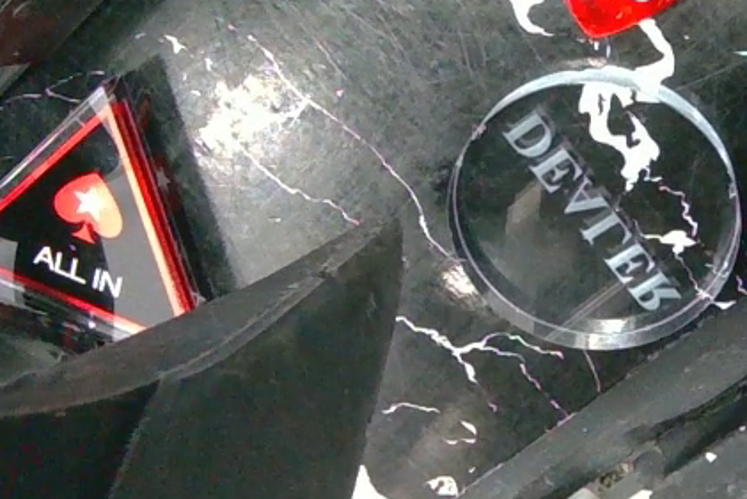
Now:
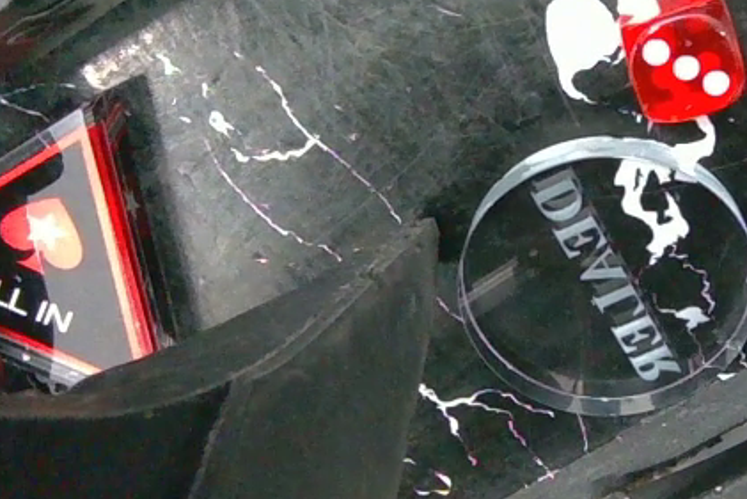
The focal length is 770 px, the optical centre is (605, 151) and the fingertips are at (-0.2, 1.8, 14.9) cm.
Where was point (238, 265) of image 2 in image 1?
[258, 226]
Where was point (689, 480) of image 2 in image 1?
[716, 423]
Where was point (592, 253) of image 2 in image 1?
[570, 185]
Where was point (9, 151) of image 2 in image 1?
[54, 134]
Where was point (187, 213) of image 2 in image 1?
[209, 181]
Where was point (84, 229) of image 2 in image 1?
[121, 200]
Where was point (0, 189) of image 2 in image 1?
[50, 169]
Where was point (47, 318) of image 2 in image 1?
[101, 285]
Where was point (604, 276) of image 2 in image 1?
[586, 207]
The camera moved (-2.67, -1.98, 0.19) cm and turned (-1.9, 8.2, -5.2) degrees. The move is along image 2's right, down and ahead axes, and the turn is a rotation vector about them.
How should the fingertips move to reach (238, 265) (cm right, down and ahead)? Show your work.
Match in image 1: (258, 226)
Lens distortion: small
Corrected for the turn = (258, 226) rotated by (1.9, -8.2, 5.2) degrees = (111, 166)
Shift in x = 111 − 238 = -127 px
Pixels from centre = 111 − 605 = -494 px
Depth = (focal length × move right − pixels from centre × move ahead) / shift = (770 × (-2.67) − (-494) × 0.19) / (-127) = (-2055.9 − (-93.86)) / (-127) = -1962.04 / (-127) = 15.4 cm
Right of the camera = (x − centre x) × depth / focal length = (238 − 605) × 15.4 / 770 = -7.3 cm
Down from the camera = (y − centre y) × depth / focal length = (265 − 151) × 15.4 / 770 = 2.3 cm
From the fingertips = (right, down, depth) − fingertips = (-7.3, 2.3, 15.4) − (-0.2, 1.8, 14.9) = (-7.1, 0.5, 0.5) cm
If I closed now, would that point be between the fingertips? no
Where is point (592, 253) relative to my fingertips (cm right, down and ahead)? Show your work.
Match in image 1: (570, 185)
Lens distortion: small
Corrected for the turn = (570, 185) rotated by (1.9, -8.2, 5.2) degrees = (456, 151)
Shift in x = 456 − 592 = -136 px
Pixels from centre = 456 − 605 = -149 px
Depth = (focal length × move right − pixels from centre × move ahead) / shift = (770 × (-2.67) − (-149) × 0.19) / (-136) = (-2055.9 − (-28.31)) / (-136) = -2027.59 / (-136) = 14.9 cm
Right of the camera = (x − centre x) × depth / focal length = (592 − 605) × 14.9 / 770 = -0.3 cm
Down from the camera = (y − centre y) × depth / focal length = (253 − 151) × 14.9 / 770 = 2.0 cm
From the fingertips = (right, down, depth) − fingertips = (-0.3, 2.0, 14.9) − (-0.2, 1.8, 14.9) = (-0.1, 0.2, 0.0) cm
If I closed now, would that point be between the fingertips? yes
